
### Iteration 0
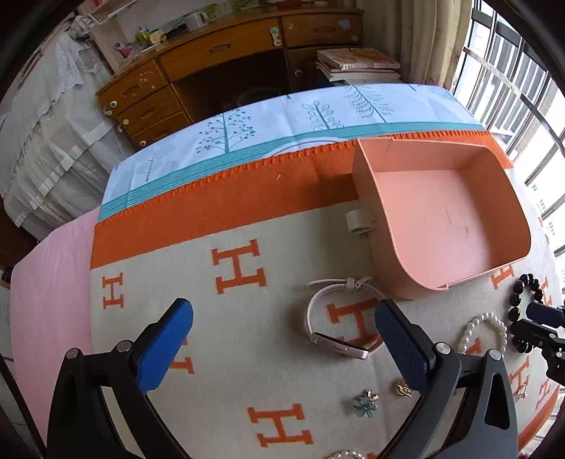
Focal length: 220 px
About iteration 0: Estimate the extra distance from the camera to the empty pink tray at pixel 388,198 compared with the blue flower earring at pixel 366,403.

Around 6.2 cm, I think.


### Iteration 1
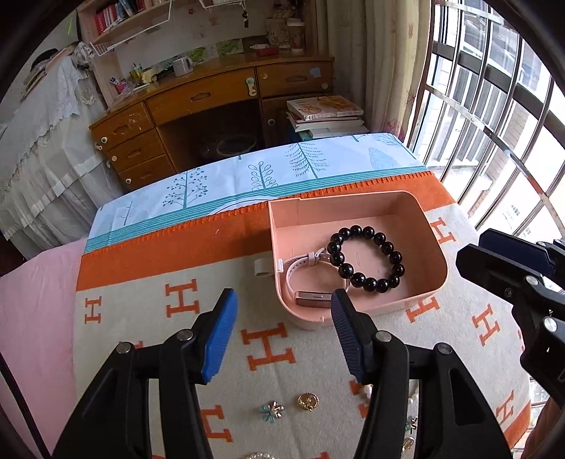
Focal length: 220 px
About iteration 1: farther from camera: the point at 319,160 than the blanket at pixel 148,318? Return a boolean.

True

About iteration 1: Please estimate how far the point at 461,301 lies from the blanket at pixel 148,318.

About 38.7 cm.


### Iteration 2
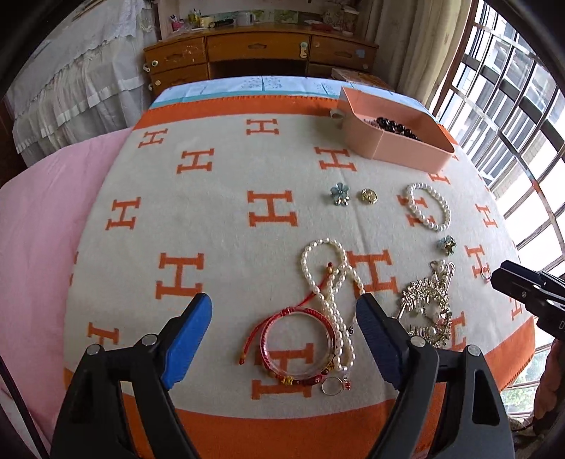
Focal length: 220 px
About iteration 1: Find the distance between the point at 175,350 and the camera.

Close to 6.4 cm.

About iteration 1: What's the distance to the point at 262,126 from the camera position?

94.6 cm or so.

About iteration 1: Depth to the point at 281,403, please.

Depth: 16.4 cm.

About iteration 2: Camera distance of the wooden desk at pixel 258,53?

I'd say 75.6 cm.

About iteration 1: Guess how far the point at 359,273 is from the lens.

Roughly 20.1 cm.

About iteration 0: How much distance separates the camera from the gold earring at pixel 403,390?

The gold earring at pixel 403,390 sits about 12.3 cm away.

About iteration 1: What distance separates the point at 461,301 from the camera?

The depth is 19.2 cm.

